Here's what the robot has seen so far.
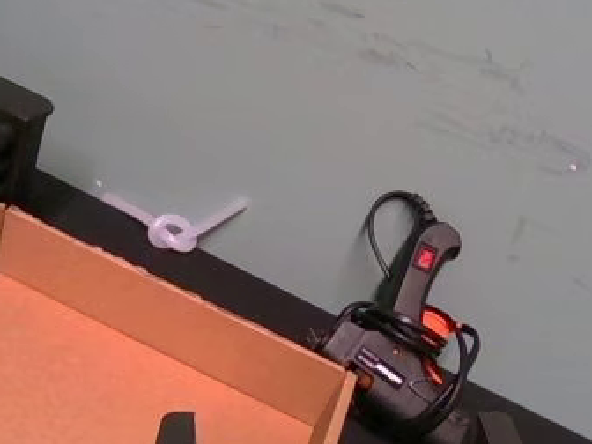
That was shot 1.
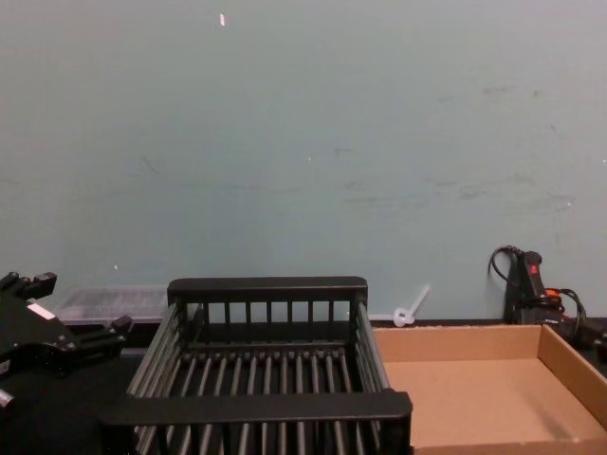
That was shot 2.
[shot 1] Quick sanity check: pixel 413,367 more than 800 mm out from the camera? No
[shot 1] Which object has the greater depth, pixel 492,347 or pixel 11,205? Pixel 492,347
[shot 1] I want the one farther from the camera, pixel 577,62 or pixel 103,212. Pixel 103,212
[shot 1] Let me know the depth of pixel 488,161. 377 mm
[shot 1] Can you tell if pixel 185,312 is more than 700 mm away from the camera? No
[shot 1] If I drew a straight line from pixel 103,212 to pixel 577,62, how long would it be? 300 mm
